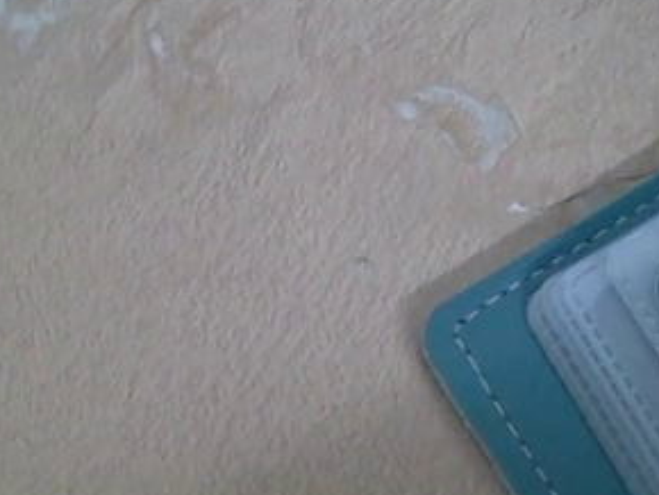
Estimate how far the point at <169, 284> lies from the point at <382, 196> in the physical scene. In centimetres, please. Round it.
3cm
Find the depth of the point at <598, 1>.
1. 12cm 2. 23cm 3. 6cm 4. 3cm
1.
Estimate the camera's range to the point at <169, 284>.
1. 23cm 2. 5cm 3. 2cm 4. 11cm
4.
Compute the depth of the point at <589, 441> in camera coordinates.
1. 5cm 2. 10cm
2.
distance from camera to the point at <105, 66>?
1. 6cm 2. 12cm 3. 23cm 4. 47cm
2.
i need the depth for the point at <382, 196>
1. 32cm 2. 11cm 3. 19cm 4. 53cm
2.
How far off is the point at <23, 409> from whoever took this picture?
1. 2cm 2. 11cm 3. 5cm
2.
